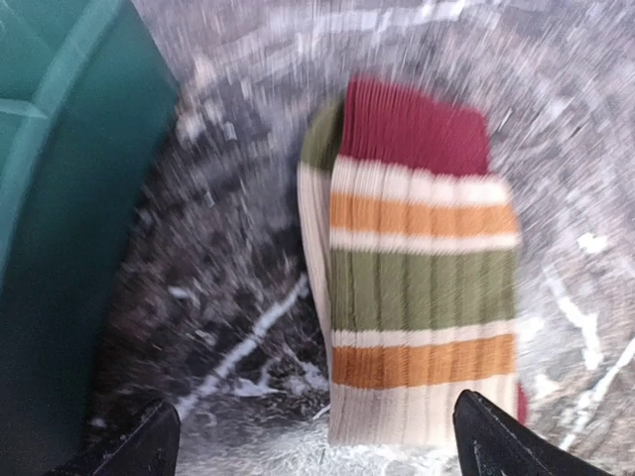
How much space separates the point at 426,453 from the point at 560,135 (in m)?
0.181

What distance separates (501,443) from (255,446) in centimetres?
11.5

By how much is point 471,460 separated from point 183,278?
0.452ft

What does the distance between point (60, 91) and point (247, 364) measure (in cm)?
13.0

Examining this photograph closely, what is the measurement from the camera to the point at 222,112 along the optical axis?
16.1cm

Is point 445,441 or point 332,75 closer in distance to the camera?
point 445,441

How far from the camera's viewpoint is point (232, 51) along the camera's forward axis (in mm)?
166

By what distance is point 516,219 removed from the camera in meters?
0.144

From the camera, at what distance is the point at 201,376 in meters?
0.145

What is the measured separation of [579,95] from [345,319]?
0.639 ft

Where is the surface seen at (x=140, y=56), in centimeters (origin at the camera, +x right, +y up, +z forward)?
(-6.7, 7.3, 11.0)

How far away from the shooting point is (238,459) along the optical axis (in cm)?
13.8

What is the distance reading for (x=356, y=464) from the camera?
0.442 ft

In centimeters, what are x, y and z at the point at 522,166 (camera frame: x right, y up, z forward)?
(10.9, 3.7, 14.7)

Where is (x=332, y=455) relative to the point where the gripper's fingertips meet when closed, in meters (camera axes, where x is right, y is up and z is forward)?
(0.009, -0.046, 0.044)

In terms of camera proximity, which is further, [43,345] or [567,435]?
[567,435]

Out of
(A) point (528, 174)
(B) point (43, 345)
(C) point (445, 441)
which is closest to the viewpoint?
(B) point (43, 345)

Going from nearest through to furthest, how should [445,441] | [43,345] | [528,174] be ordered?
1. [43,345]
2. [445,441]
3. [528,174]

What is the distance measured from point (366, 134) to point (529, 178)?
0.293ft

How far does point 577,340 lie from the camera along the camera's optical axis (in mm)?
133

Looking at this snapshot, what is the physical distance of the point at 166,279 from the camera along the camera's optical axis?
15.2 centimetres

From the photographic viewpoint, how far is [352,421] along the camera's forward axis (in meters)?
0.126

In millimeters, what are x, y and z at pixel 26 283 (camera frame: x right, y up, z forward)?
(-94, -15, 85)

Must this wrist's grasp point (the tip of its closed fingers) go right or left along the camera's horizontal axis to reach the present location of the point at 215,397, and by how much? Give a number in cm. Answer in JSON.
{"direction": "left", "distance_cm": 4.6}

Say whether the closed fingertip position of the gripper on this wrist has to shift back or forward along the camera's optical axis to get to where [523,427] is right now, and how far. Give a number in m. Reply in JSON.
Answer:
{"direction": "back", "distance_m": 0.029}

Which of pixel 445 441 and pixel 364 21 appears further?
pixel 364 21

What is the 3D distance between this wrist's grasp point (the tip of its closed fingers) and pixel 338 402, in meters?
0.038
